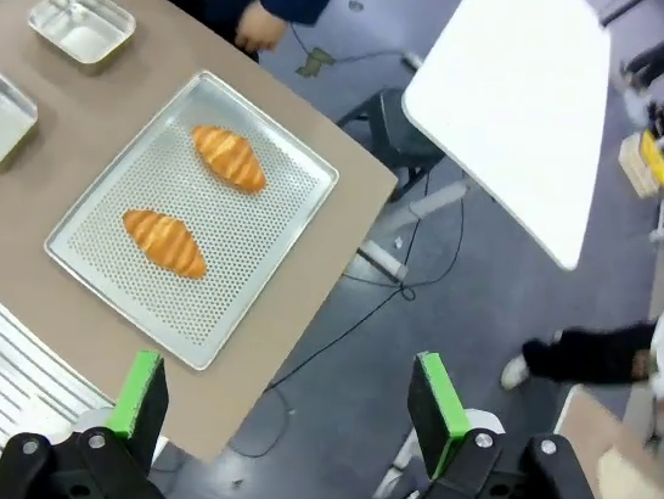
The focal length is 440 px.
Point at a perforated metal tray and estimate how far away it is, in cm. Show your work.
Pixel: (245, 234)
Edge pixels: (119, 156), (270, 274)
Size in the image = √((270 - 119)² + (274 - 156)²) = 192 px
True size ≈ 30.7 cm
Depth = focal length · true size / size in the image = 440 · 30.7 / 192 = 70.4 cm
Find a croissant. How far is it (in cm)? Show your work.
Pixel: (163, 237)
Edge pixels: (142, 210), (193, 278)
Size in the image = √((193 - 142)² + (278 - 210)²) = 85 px
True size ≈ 12.3 cm
Depth = focal length · true size / size in the image = 440 · 12.3 / 85 = 63.7 cm
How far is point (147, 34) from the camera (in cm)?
72.4
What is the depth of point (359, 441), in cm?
156.9
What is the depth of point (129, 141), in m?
0.674
